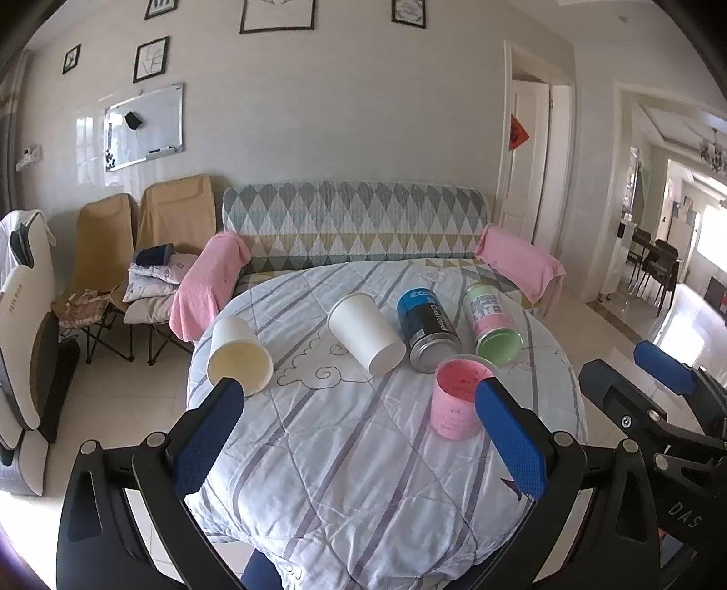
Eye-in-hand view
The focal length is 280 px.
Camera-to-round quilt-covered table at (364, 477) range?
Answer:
202mm
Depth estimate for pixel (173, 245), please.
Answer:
1282mm
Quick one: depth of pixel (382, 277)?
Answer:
543mm
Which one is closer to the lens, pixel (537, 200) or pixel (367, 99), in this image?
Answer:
pixel (367, 99)
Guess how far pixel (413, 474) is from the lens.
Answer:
205mm
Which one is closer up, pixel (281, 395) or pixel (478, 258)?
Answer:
pixel (281, 395)
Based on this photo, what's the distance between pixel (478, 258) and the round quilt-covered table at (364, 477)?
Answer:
1629mm
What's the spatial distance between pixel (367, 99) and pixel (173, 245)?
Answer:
1335mm
